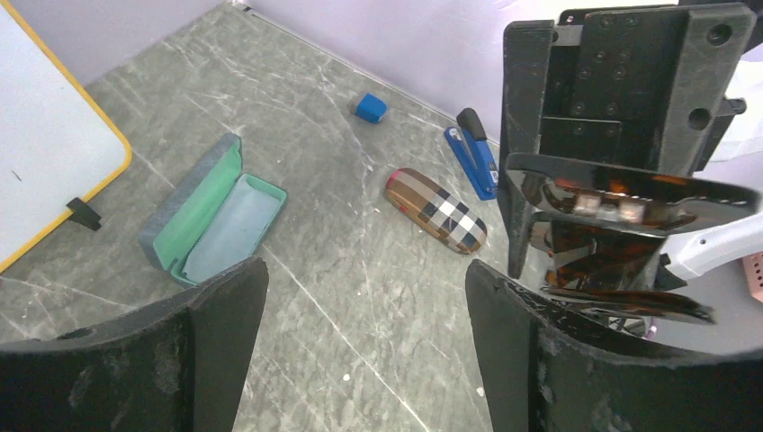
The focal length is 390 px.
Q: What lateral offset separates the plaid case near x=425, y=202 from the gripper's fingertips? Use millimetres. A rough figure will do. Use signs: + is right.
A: 65
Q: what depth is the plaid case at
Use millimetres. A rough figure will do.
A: 536
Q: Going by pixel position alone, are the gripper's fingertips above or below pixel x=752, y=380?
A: above
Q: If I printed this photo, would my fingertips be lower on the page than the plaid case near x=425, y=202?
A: yes
